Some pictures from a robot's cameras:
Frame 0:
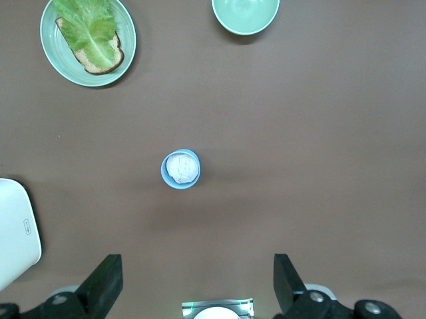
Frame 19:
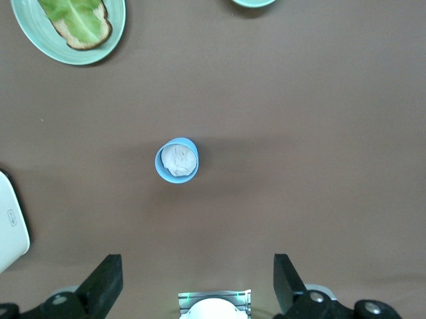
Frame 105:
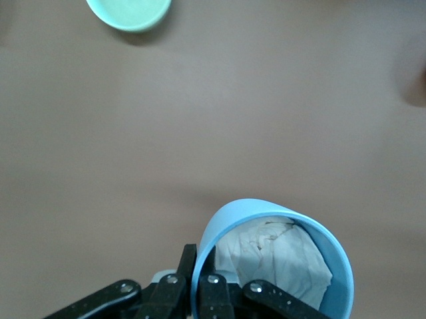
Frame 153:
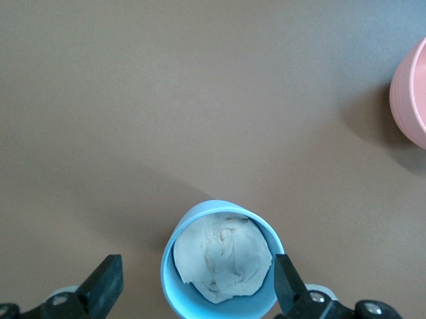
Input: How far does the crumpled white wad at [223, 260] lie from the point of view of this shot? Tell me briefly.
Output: Roughly 18.6 centimeters.
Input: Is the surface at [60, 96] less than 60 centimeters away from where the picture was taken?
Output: Yes
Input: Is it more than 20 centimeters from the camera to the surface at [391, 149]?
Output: Yes
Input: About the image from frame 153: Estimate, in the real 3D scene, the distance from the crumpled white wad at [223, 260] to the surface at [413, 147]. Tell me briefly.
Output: roughly 24.9 centimeters
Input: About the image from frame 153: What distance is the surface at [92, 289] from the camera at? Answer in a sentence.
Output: It's 11.5 centimeters away.
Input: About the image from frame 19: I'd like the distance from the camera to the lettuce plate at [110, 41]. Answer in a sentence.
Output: The camera is 48.9 centimeters from the lettuce plate at [110, 41].
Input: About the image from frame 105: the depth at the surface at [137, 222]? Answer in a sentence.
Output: The surface at [137, 222] sits about 48.9 centimeters away.
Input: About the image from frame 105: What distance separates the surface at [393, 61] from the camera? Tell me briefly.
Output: Maybe 46.3 centimeters.
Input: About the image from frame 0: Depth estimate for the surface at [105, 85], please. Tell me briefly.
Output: Estimated at 58.2 centimeters.
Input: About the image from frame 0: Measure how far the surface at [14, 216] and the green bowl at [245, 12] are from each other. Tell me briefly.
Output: About 67.6 centimeters.
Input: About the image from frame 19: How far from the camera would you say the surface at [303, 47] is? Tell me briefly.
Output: About 51.0 centimeters.
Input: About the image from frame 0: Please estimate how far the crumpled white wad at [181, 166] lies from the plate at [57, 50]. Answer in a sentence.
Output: It's about 36.7 centimeters.
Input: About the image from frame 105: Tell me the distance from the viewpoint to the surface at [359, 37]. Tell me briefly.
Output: Close to 45.7 centimeters.
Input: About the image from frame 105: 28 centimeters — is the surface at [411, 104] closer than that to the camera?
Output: No
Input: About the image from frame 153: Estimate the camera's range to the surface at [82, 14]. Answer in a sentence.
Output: It's 25.1 centimeters away.
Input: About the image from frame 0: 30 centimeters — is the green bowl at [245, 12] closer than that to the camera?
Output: No
